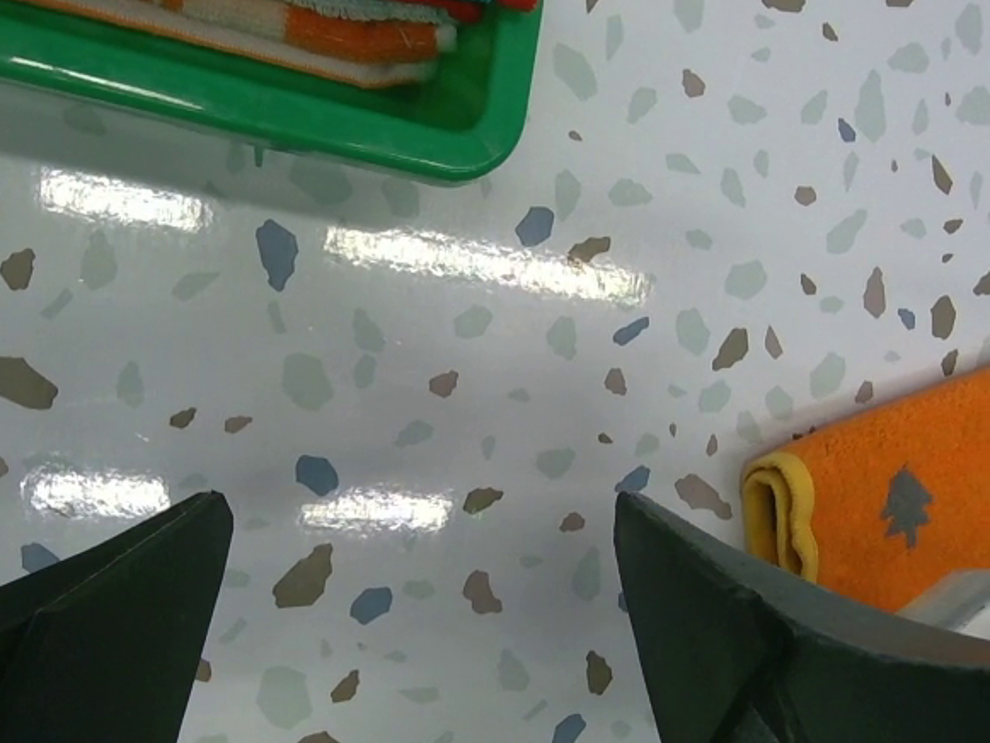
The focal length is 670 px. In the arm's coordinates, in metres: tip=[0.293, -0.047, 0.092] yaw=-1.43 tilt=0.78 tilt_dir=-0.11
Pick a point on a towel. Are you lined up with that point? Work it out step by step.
Towel: at (871, 508)
Where the gripper would land if lowered vertically: (369, 444)
Offset right in the picture ~ 0.204 m
Offset up in the picture ~ -0.032 m
Picture right, in the arm's axes = (cos(yaw), sin(yaw)) = (cos(-1.43), sin(-1.43)) = (0.140, -0.990)
Picture up, in the arm's axes = (-sin(yaw), cos(yaw)) = (0.990, 0.140)
Move = offset right * picture right + offset up * picture up = 0.204 * (0.140, -0.990) + (-0.032) * (0.990, 0.140) = (-0.003, -0.206) m
New position = tip + move = (0.293, -0.047) + (-0.003, -0.206) = (0.290, -0.253) m
Length of the move = sqrt((-0.003)**2 + (-0.206)**2) = 0.206 m
Lined up (within 0.02 m)? 0.206 >= 0.02, so no
